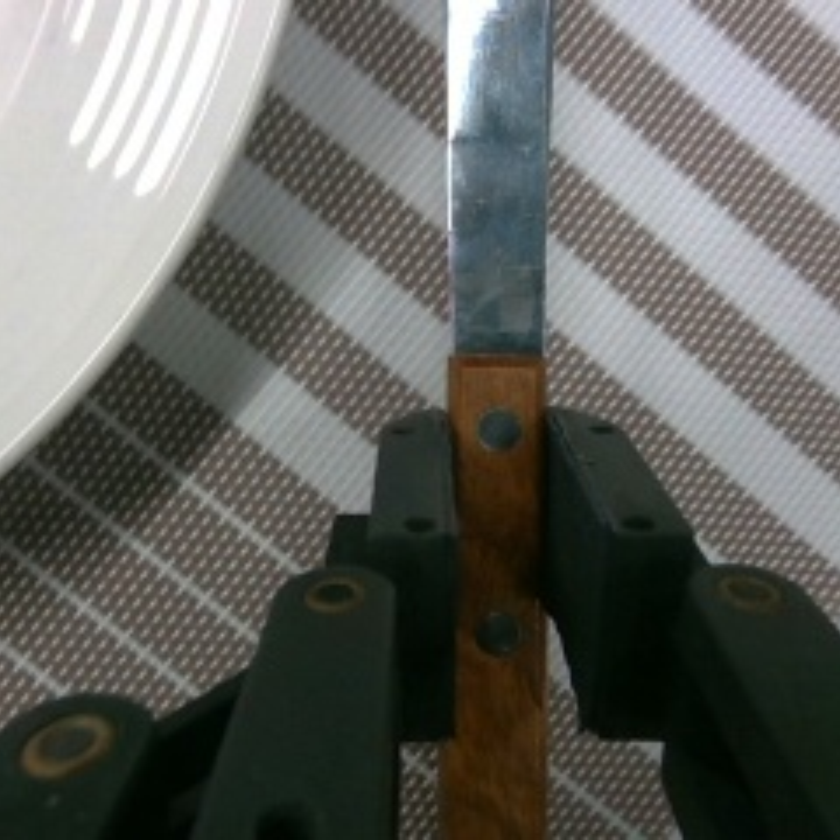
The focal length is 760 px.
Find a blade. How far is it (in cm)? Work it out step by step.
Location: (488, 288)
Opposite edges: (449, 176), (544, 176)
Span in the image = 544 - 449 = 95 px
Actual span ~ 1.1 cm
Distance from the camera = focal length * actual span / span in the image = 760 * 1.1 / 95 = 8.8 cm
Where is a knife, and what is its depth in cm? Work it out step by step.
Location: (491, 761)
Opposite edges: (452, 417), (540, 418)
Span in the image = sqrt((540 - 452)**2 + (418 - 417)**2) = 88 px
Actual span ~ 1.1 cm
Distance from the camera = focal length * actual span / span in the image = 760 * 1.1 / 88 = 9.5 cm
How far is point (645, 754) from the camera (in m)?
0.132
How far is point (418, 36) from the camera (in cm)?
12.4
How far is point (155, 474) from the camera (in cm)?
12.3
